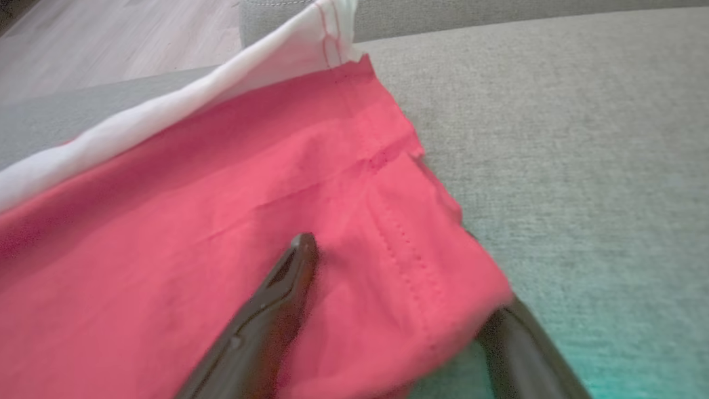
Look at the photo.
**Question:** depth of the point at [131, 55]
In mm, please. Just the number.
**Answer:** 1141

**Question:** depth of the point at [411, 19]
In mm, please. Just the number.
**Answer:** 312

**Question:** depth of the point at [152, 29]
In mm, please. Just the number.
**Answer:** 1209

**Question:** depth of the point at [45, 79]
In mm, please. Just the number.
**Answer:** 1247

